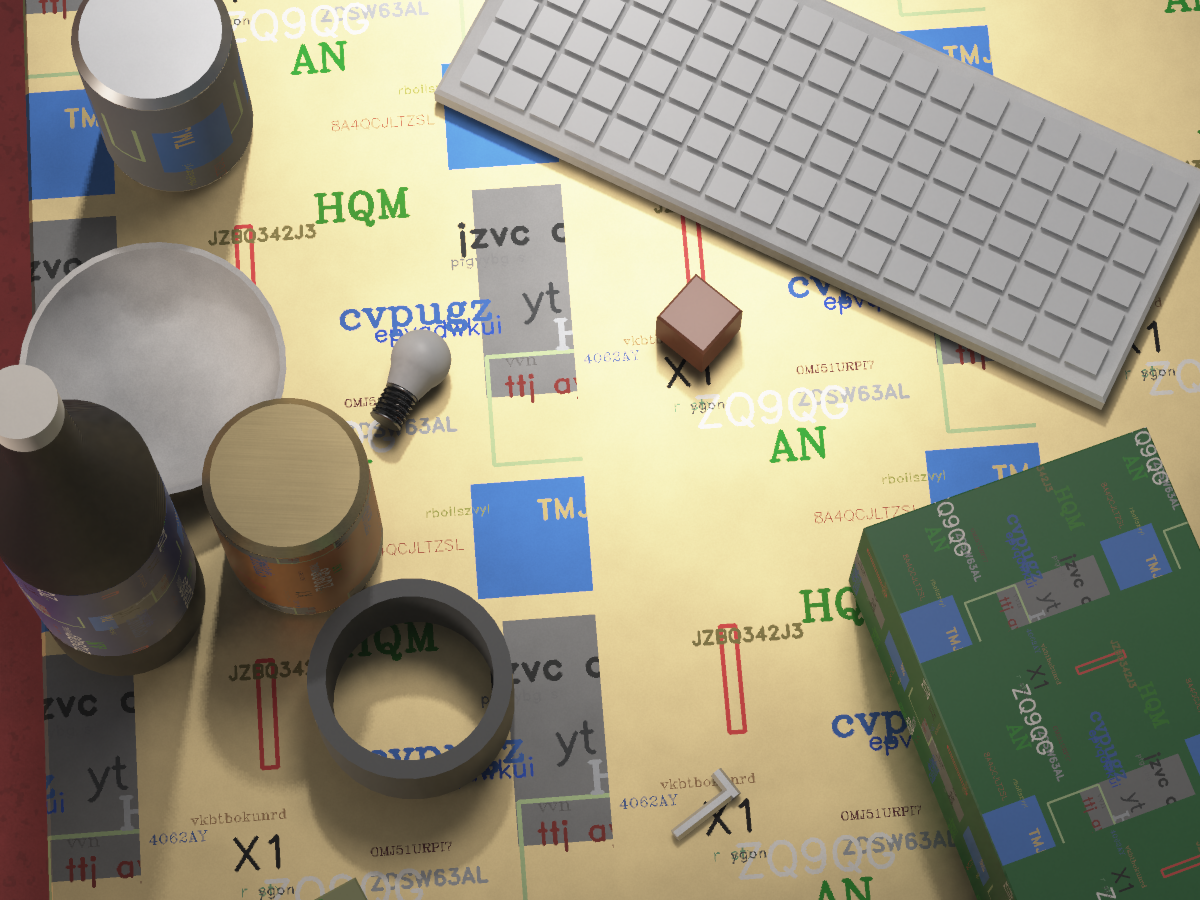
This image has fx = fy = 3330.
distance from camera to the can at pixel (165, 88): 152 cm
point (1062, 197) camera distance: 161 cm
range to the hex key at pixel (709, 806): 153 cm
